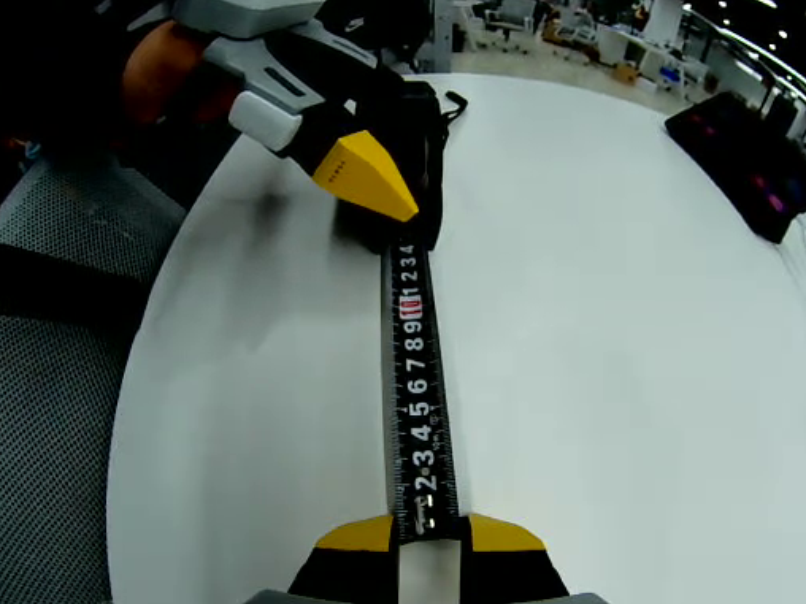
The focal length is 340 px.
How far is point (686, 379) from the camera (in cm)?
15.0
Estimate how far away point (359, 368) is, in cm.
16.0
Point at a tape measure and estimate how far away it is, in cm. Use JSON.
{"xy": [424, 493], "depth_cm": 11.0}
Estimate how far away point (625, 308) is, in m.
0.17
